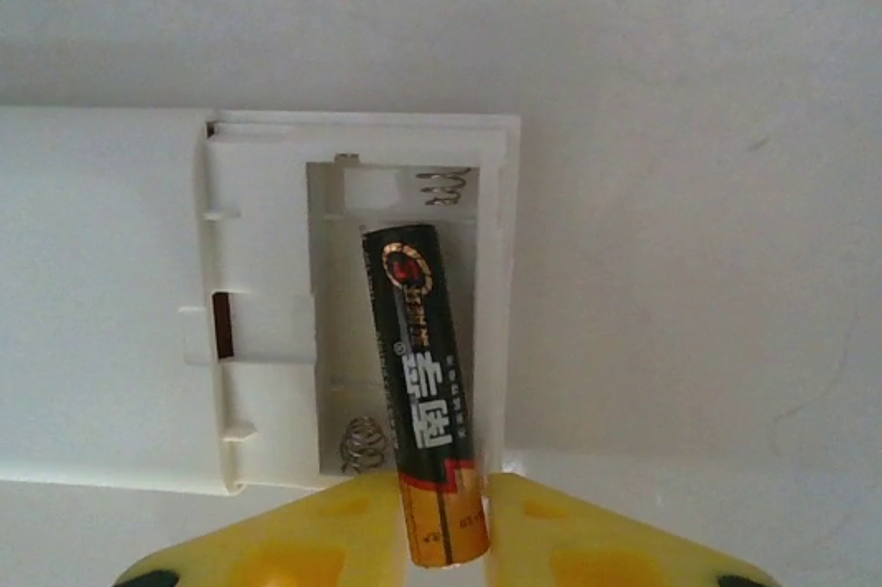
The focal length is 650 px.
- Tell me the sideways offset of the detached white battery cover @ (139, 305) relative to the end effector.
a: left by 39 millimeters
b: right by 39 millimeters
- a
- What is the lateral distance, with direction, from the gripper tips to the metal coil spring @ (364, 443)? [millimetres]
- Left by 12 millimeters
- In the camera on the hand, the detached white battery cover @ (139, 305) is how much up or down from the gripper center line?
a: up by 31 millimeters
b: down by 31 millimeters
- a
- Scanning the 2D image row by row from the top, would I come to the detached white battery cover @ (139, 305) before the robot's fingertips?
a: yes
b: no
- a
